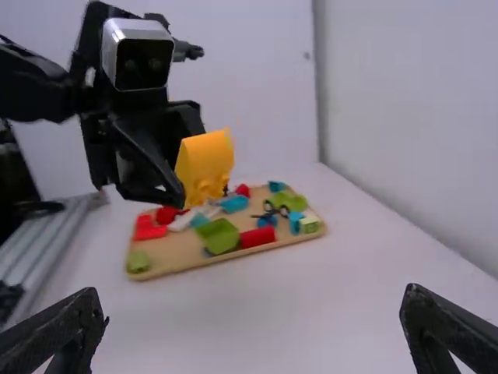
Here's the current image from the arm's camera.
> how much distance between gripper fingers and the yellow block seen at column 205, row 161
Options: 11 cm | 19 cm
11 cm
